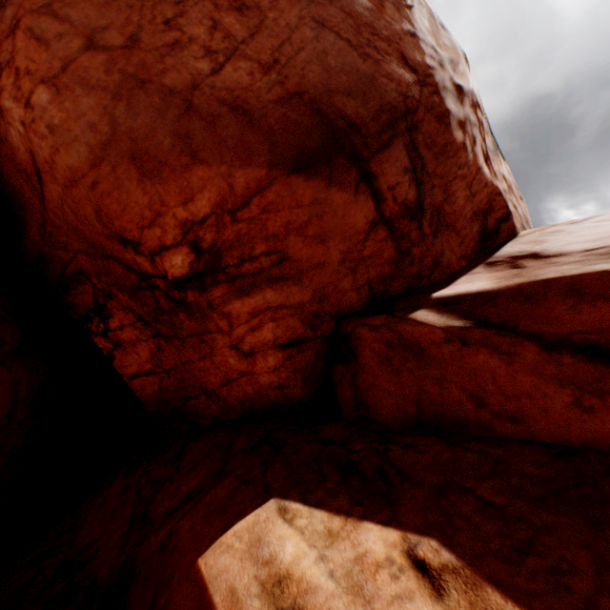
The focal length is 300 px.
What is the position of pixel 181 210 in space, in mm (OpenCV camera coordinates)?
(-1887, -1450, 4664)

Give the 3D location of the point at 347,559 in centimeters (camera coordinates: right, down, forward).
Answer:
(40, 241, 289)

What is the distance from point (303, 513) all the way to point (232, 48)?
22.1 ft

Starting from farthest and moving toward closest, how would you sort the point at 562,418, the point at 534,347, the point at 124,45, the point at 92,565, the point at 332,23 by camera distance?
1. the point at 332,23
2. the point at 124,45
3. the point at 92,565
4. the point at 534,347
5. the point at 562,418

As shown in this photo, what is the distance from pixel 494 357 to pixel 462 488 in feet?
5.61

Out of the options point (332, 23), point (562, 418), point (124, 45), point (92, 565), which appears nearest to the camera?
point (562, 418)

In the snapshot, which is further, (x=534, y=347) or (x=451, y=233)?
(x=451, y=233)

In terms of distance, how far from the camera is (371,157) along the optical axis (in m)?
5.08

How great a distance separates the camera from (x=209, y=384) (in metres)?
6.24

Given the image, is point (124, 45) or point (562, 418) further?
point (124, 45)

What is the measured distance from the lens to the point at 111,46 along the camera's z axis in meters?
4.57

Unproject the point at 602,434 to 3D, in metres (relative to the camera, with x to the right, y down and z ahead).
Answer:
(3.22, 1.40, 3.29)

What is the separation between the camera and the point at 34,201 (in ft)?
18.5

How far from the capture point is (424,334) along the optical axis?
4586mm

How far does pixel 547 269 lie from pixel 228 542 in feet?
19.3

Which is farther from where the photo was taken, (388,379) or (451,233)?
(451,233)

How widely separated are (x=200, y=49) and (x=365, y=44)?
2724 millimetres

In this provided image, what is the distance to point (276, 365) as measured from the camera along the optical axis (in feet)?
18.2

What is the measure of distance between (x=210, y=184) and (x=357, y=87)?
9.54 ft

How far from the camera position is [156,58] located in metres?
4.77

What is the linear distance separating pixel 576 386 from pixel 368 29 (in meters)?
6.38

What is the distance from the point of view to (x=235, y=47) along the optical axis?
193 inches

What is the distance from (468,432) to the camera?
3971mm
